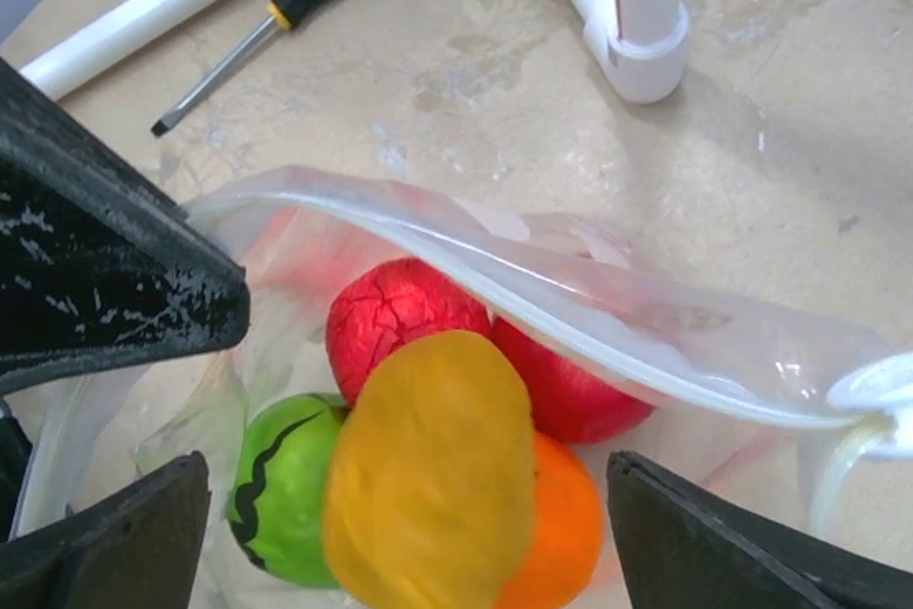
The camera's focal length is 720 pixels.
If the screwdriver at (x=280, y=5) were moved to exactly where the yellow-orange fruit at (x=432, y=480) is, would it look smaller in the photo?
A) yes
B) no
B
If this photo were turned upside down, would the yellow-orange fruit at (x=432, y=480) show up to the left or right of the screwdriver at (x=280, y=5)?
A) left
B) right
A
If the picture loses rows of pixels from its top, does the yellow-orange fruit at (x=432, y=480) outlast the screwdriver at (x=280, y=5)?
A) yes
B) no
A
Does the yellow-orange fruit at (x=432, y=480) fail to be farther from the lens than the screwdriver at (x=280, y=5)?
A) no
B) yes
B
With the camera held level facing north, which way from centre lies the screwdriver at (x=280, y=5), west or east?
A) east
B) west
B
